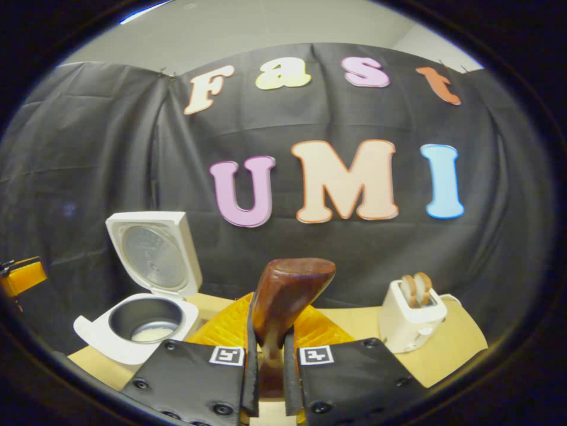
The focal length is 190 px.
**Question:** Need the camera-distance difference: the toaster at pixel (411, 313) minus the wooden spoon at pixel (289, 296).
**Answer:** 205 mm

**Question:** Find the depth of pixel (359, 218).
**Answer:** 592 mm

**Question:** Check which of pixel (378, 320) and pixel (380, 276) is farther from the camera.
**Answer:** Pixel (380, 276)

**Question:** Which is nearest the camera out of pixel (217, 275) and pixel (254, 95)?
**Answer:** Pixel (254, 95)

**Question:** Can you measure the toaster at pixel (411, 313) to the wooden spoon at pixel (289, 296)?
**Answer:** 392 mm

